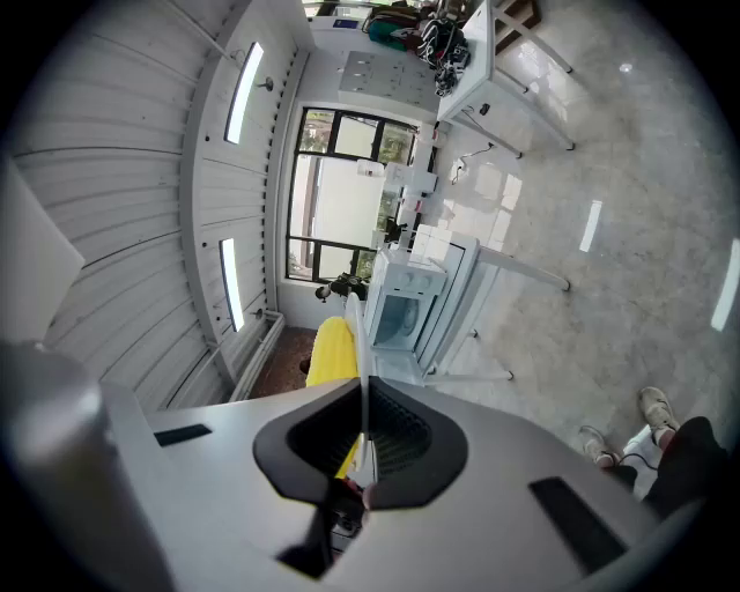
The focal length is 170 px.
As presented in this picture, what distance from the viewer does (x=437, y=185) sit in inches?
96.86

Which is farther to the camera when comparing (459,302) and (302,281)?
(302,281)

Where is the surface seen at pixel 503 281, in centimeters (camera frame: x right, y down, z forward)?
(107.6, -11.3, 119.9)

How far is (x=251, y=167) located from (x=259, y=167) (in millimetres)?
238

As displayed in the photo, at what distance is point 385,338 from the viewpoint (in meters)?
0.896

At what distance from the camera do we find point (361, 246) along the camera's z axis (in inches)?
140.70

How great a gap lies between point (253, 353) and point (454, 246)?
12.955 feet

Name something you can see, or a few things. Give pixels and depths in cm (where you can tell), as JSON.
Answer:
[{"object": "microwave", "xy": [405, 308], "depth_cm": 96.3}, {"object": "plate", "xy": [362, 335]}, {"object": "corn", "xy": [334, 346]}]

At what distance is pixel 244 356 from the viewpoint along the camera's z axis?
2837mm

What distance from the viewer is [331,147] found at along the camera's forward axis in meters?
2.677

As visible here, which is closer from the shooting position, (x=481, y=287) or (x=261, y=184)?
(x=481, y=287)

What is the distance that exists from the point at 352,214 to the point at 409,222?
3.878 feet

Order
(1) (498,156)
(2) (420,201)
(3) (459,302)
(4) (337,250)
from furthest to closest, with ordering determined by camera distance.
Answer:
(4) (337,250) → (2) (420,201) → (1) (498,156) → (3) (459,302)

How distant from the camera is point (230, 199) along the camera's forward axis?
1.797 meters

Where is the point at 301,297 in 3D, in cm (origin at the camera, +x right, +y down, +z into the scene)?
(-151.5, 4.7, 374.8)

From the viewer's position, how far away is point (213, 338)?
5.728ft

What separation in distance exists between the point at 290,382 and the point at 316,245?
8.949 feet

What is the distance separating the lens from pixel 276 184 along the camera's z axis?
2.590 meters
